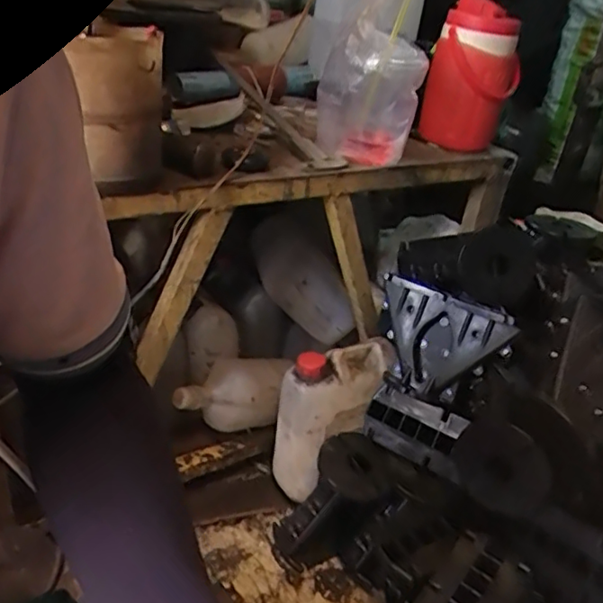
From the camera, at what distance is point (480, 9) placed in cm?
104.9

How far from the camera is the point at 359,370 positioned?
3.172ft

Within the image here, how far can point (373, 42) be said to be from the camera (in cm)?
83.7

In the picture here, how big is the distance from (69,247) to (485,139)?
2.962 feet

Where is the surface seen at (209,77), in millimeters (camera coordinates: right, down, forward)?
(-157, -382, 1017)

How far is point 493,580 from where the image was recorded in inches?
28.44

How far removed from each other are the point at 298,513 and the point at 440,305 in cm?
37.9

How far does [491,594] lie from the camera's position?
2.322 feet

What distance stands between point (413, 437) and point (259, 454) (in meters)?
0.291

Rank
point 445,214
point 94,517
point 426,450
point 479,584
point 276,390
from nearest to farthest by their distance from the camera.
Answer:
point 94,517 → point 479,584 → point 426,450 → point 276,390 → point 445,214

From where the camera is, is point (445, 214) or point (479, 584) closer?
point (479, 584)

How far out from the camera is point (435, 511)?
32.84 inches

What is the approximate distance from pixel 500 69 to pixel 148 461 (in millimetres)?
925

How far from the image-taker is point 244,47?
119.4 centimetres

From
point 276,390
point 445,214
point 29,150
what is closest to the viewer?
point 29,150

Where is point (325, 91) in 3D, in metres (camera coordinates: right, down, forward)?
(0.035, -0.308, 0.873)

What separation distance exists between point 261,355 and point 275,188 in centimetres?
40.2

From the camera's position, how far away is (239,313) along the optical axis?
109.2 centimetres

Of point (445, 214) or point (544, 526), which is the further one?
point (445, 214)

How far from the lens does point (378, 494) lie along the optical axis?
0.859 meters

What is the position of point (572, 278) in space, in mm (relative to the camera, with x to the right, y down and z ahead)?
(432, -37, 950)

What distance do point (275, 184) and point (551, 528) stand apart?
21.73 inches
